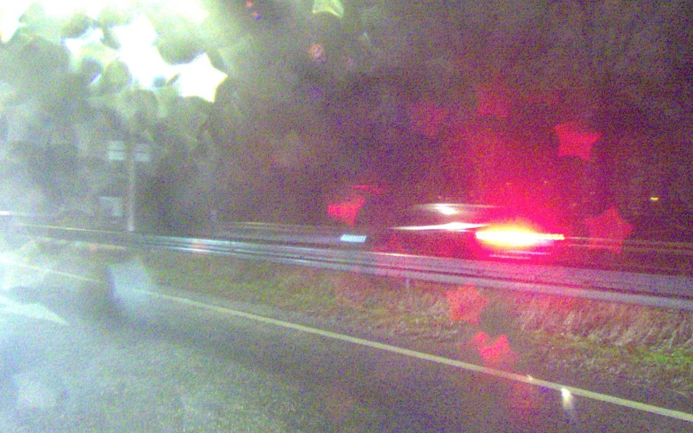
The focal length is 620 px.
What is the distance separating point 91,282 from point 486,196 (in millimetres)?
17830

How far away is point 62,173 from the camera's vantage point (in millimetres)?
56352

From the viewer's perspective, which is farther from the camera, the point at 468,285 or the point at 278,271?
the point at 278,271

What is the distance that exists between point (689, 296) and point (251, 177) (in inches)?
1354

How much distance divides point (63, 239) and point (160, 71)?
120 feet

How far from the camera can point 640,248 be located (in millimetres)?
15186

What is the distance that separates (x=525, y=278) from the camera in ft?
21.9

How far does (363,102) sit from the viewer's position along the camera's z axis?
162 ft

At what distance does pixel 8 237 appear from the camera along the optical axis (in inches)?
835

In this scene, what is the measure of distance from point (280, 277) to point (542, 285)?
4466 millimetres

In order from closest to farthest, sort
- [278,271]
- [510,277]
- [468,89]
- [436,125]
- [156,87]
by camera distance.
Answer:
[510,277] < [278,271] < [468,89] < [436,125] < [156,87]

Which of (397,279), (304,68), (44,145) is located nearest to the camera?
(397,279)

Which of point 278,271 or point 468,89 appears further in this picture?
point 468,89

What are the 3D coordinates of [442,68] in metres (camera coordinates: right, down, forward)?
(3.81, -5.67, 23.78)

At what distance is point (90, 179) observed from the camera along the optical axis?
48.9 m

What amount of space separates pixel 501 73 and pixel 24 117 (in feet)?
192

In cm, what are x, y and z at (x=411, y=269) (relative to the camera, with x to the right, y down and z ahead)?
(84, 66, 782)

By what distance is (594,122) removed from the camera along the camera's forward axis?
39.4m

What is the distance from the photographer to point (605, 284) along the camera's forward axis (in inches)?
236

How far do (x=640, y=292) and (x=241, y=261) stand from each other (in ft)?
23.1

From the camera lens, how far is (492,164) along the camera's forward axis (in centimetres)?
2359

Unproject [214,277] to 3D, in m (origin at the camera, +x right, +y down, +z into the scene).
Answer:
(-2.23, 1.00, 10.77)

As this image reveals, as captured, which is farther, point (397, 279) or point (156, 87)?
point (156, 87)
